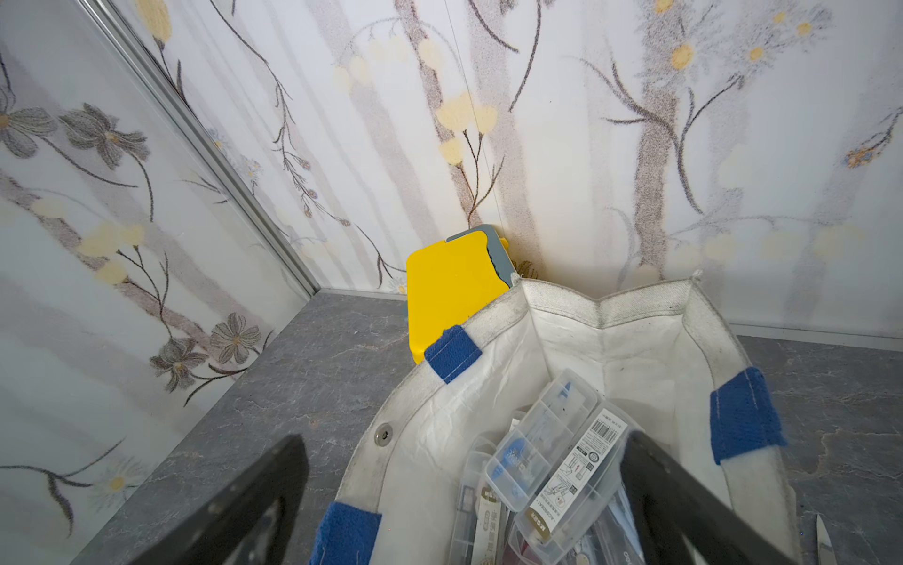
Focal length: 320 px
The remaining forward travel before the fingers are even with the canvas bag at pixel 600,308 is 13.8 cm.
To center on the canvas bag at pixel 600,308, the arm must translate right.
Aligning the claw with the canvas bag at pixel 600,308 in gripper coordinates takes 10.4 cm to the right and 3.8 cm down.
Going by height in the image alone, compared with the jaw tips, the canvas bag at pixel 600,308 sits higher.
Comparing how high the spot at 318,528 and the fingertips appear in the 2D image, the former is lower.
